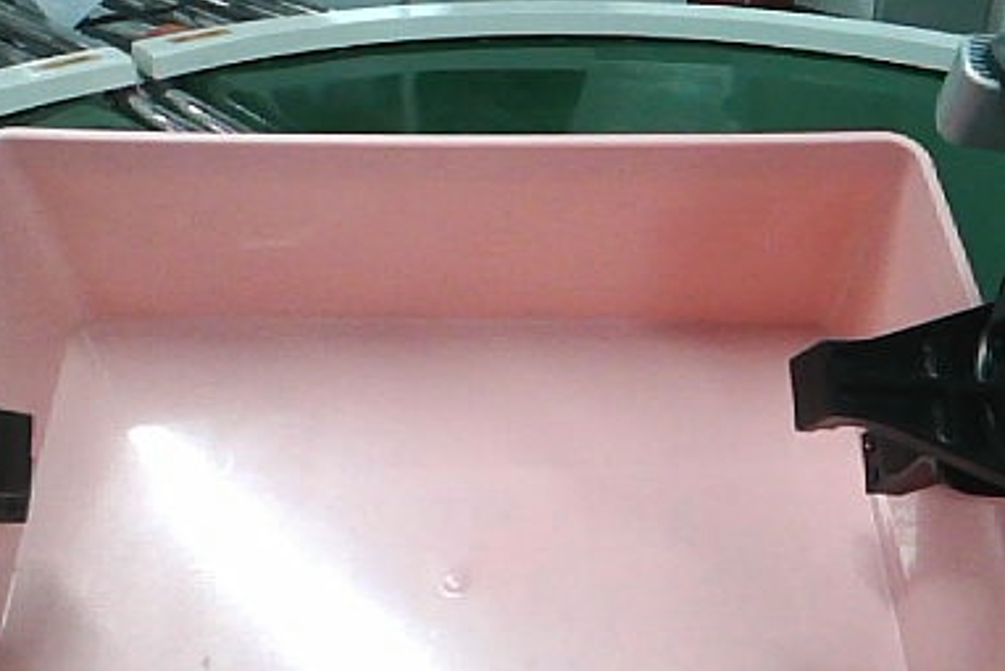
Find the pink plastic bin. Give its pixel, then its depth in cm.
(416, 522), 45.6 cm
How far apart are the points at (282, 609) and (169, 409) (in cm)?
9.3
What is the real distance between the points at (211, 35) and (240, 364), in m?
1.274
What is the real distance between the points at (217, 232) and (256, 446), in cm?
7.9
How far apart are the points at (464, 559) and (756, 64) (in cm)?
138.1
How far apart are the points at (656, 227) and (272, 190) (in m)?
0.138
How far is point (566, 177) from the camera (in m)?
0.450
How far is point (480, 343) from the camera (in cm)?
50.6
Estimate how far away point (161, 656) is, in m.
0.427
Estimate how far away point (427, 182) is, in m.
0.448
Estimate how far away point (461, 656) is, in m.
0.427
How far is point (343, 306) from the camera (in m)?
0.502
